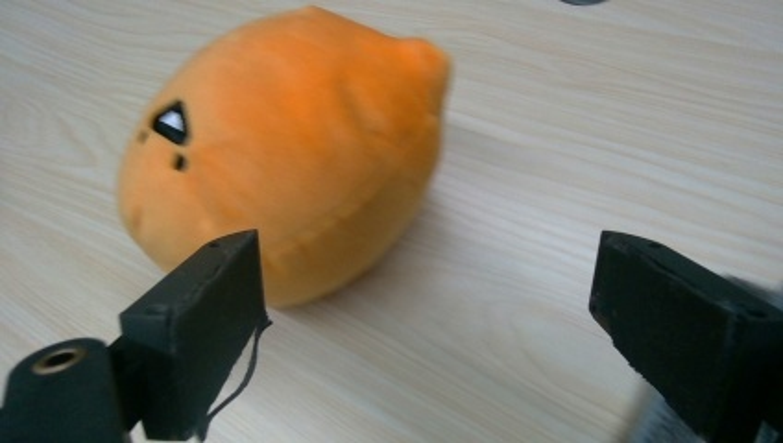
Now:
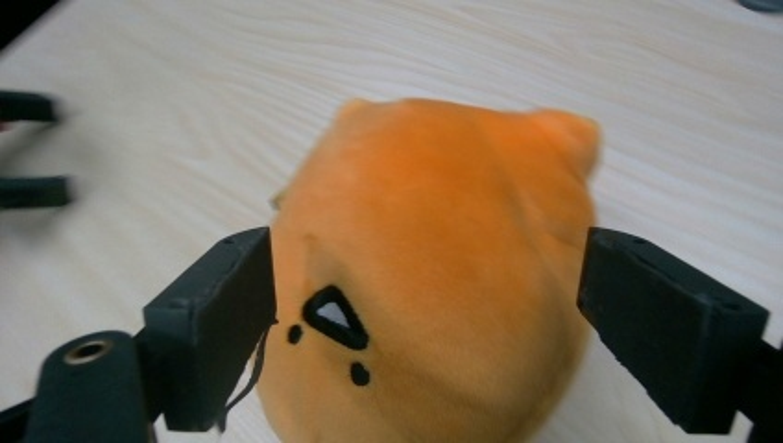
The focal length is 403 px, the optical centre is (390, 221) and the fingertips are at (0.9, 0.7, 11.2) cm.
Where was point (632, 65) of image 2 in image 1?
[481, 49]
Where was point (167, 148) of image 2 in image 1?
[49, 160]
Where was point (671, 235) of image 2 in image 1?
[521, 180]
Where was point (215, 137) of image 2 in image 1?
[101, 144]
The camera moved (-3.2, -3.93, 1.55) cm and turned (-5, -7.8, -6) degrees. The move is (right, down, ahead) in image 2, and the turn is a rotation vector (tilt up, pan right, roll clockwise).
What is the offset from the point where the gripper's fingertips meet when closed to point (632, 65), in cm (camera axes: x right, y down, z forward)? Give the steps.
Same point in image 1: (481, 49)
Lens distortion: small
Without the rotation = (481, 49) rotated by (5, 7.8, 6) degrees = (568, 11)
Shift in x = 568 - 632 = -64 px
Pixels from centre = 568 - 390 = 178 px
Depth = (focal length * move right - pixels from centre * move ahead) / shift = (403 * (-3.2) - 178 * 1.55) / (-64) = (-1289.6 - 275.9) / (-64) = -1565.5 / (-64) = 24.5 cm
Right of the camera ~ 14.9 cm
Down from the camera ~ -9.6 cm
Offset = (right, down, depth) - fingertips = (14.9, -9.6, 24.5) - (0.9, 0.7, 11.2) = (14.0, -10.3, 13.3) cm
Would the fingertips close on that exact spot? no
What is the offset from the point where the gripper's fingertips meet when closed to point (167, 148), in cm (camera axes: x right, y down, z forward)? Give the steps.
Same point in image 1: (49, 160)
Lens distortion: small
Without the rotation = (49, 160) rotated by (5, 7.8, 6) degrees = (137, 101)
Shift in y = 101 - 148 = -47 px
Pixels from centre = 101 - 221 = -120 px
Depth = (focal length * move down - pixels from centre * move ahead) / shift = (403 * (-3.93) - (-120) * 1.55) / (-47) = (-1583.79 - (-186)) / (-47) = -1397.79 / (-47) = 29.7 cm
Right of the camera ~ -16.7 cm
Down from the camera ~ -5.4 cm
Offset = (right, down, depth) - fingertips = (-16.7, -5.4, 29.7) - (0.9, 0.7, 11.2) = (-17.6, -6.1, 18.5) cm
Would the fingertips close on that exact spot? no
